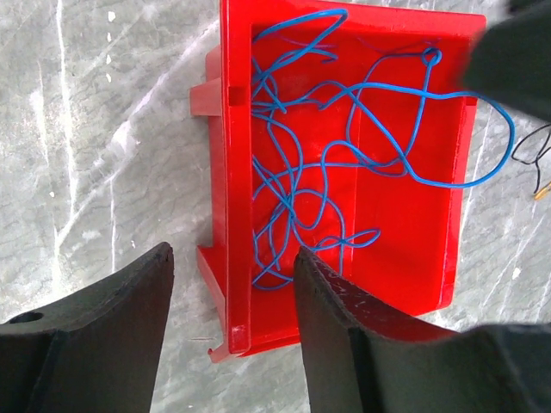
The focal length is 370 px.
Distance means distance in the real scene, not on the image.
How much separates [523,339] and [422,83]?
183 millimetres

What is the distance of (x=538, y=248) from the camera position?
0.346 meters

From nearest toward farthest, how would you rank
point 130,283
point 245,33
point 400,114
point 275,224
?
point 130,283 < point 245,33 < point 400,114 < point 275,224

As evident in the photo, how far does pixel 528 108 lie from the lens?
3.06 inches

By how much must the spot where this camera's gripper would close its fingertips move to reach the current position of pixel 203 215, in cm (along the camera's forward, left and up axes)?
(7.2, 2.6, 1.3)

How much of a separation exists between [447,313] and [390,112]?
193 mm

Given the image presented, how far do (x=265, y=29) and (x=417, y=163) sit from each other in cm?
11.5

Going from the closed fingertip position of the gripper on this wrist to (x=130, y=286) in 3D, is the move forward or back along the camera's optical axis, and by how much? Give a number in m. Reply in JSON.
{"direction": "back", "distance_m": 0.053}

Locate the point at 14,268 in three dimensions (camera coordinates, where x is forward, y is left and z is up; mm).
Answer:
(186, 139, -33)

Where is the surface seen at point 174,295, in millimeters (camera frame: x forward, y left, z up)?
(224, 62, -55)

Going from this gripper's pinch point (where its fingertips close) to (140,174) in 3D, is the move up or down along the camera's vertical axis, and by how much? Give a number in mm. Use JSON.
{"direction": "up", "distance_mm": 36}

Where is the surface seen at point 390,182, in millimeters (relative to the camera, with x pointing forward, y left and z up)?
(228, -68, 14)

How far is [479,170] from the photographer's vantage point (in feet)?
0.973

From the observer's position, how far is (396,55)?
195 millimetres

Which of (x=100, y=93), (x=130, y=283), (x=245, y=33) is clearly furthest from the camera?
(x=100, y=93)

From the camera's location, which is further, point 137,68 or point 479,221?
point 479,221

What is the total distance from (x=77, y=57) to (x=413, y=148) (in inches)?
7.14

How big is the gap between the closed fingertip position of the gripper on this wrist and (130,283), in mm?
56

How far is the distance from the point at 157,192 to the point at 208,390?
0.142 m

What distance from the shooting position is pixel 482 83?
0.080 m

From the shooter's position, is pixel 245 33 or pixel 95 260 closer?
pixel 245 33

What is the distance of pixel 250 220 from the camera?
149 mm

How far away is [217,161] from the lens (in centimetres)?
20.2

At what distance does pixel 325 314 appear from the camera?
90 millimetres

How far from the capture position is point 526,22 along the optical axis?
7.2cm

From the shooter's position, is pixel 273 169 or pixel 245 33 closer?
pixel 245 33
